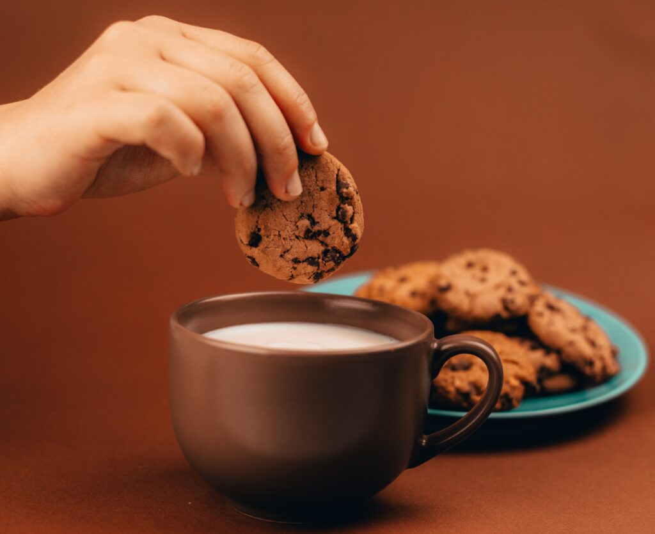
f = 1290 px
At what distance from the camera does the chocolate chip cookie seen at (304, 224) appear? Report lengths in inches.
Roughly 23.1in from the viewpoint.

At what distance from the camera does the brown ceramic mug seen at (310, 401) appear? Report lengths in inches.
Roughly 21.4in from the viewpoint.

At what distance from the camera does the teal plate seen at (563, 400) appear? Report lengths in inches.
Roughly 27.5in from the viewpoint.

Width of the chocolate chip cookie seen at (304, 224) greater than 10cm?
No.

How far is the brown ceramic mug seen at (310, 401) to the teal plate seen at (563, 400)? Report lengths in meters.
Estimated: 0.206m.

